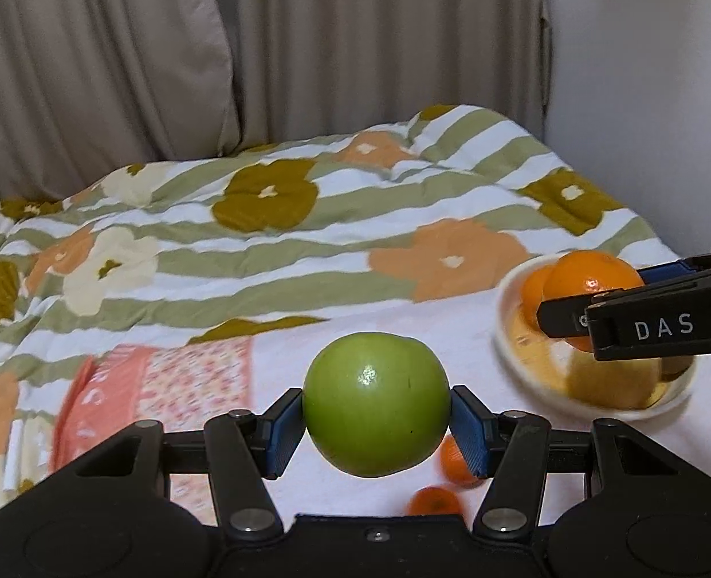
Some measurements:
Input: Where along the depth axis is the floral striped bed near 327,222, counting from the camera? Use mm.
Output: Approximately 872 millimetres.
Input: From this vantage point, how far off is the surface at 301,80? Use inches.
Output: About 47.5 inches from the camera.
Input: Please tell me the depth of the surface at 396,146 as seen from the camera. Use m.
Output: About 1.174 metres.
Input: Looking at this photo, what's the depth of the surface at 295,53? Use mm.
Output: I'd say 1144 millimetres.
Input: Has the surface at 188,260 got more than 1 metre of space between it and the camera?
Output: no
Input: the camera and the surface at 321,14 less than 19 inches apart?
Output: no
